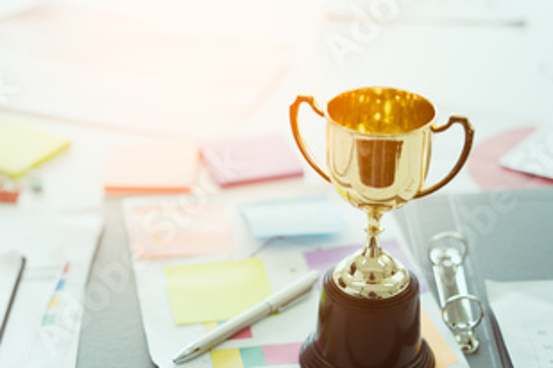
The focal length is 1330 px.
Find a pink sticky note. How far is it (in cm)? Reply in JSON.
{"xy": [251, 159], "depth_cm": 113.9}
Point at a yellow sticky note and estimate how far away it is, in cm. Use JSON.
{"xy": [11, 149], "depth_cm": 116.5}
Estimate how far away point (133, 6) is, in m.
1.431
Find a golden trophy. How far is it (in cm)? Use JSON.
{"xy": [373, 277], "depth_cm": 86.7}
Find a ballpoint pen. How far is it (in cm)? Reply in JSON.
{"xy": [249, 317], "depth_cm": 94.7}
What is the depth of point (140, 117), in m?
1.214
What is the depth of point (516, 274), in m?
0.985
